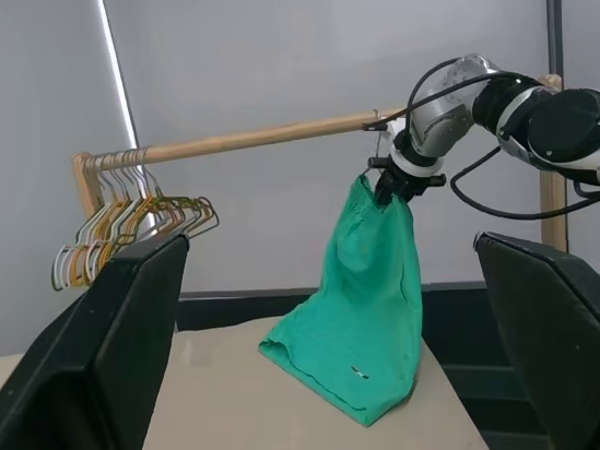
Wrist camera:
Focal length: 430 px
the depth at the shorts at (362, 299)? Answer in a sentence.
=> The distance between the lens and the shorts at (362, 299) is 65.6 cm.
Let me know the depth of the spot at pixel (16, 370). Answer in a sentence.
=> The camera sees the spot at pixel (16, 370) at a depth of 6.0 cm.
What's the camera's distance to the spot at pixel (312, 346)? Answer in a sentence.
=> The distance between the lens and the spot at pixel (312, 346) is 59.6 cm.
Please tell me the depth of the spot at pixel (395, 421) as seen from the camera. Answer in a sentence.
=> Measured from the camera, the spot at pixel (395, 421) is 43.6 cm away.
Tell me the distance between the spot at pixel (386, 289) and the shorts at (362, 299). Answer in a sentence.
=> The distance of the spot at pixel (386, 289) from the shorts at (362, 299) is about 5.0 cm.
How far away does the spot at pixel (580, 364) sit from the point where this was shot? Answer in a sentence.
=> The z-distance from the camera to the spot at pixel (580, 364) is 7.0 cm.
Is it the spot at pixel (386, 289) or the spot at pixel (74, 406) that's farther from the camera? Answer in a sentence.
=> Between the spot at pixel (386, 289) and the spot at pixel (74, 406), the greater distance from the camera belongs to the spot at pixel (386, 289).
